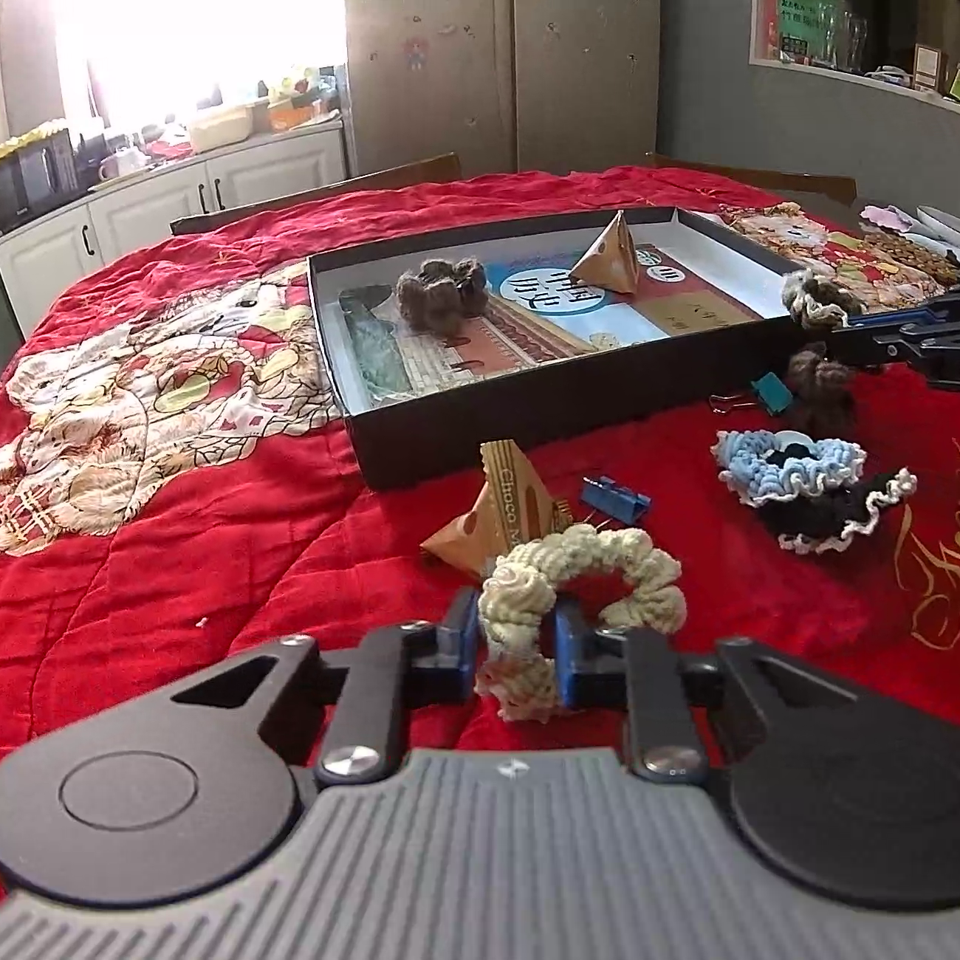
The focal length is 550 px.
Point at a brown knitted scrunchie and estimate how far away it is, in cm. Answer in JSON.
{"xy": [440, 292], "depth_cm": 30.1}
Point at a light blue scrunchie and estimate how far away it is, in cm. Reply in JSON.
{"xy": [780, 462], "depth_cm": 20.4}
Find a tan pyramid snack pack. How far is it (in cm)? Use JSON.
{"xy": [606, 255], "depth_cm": 34.4}
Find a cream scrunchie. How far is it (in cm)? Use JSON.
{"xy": [580, 584], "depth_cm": 15.5}
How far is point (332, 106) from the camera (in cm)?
147.5
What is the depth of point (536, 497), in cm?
17.7
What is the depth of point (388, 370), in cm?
28.7
